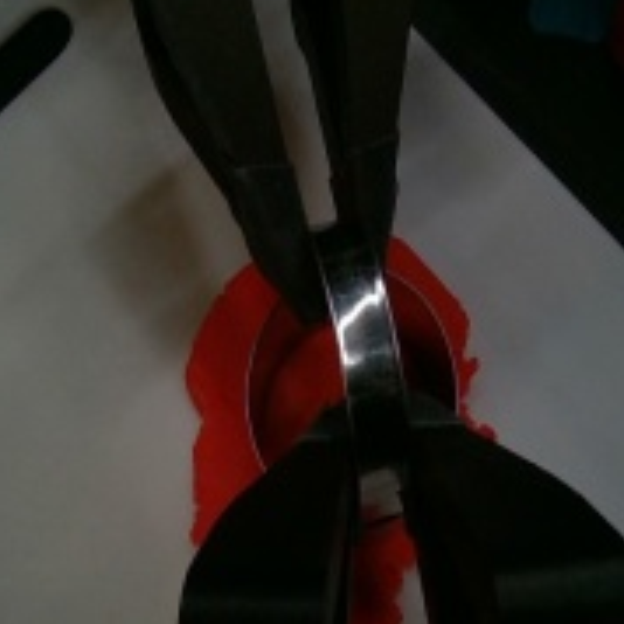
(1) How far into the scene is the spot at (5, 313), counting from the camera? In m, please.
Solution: Around 0.218 m.
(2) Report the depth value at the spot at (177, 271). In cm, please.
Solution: Around 21.7 cm.
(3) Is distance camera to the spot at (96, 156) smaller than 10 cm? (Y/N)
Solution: N.
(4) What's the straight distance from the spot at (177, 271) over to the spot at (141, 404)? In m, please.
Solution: Around 0.041 m.
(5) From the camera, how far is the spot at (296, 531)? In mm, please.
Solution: Around 81 mm.
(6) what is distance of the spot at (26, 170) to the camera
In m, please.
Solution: Around 0.236 m.
